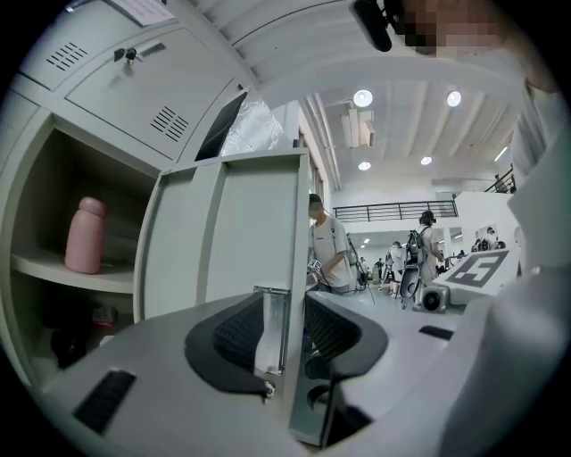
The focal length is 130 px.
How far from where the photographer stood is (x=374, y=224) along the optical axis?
491.9 cm

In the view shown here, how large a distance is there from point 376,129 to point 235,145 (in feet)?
16.797

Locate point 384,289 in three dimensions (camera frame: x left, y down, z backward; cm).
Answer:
(-263.0, 165.6, -291.5)

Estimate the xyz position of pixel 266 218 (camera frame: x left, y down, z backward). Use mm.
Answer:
(18, -9, -126)

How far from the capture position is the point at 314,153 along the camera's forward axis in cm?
430.4

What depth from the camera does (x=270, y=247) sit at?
4.69 inches

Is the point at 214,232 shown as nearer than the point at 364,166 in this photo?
Yes

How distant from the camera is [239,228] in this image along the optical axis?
0.128 m

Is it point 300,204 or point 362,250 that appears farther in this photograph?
point 362,250

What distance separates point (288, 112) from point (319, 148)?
254.6 centimetres

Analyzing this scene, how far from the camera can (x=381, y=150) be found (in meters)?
3.978

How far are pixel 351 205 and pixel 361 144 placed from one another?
2540 millimetres

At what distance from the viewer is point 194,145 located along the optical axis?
23.3cm

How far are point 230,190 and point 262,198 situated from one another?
0.134ft

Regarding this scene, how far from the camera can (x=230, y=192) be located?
0.140 m

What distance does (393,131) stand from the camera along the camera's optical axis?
3108 mm

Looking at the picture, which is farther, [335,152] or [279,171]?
[335,152]
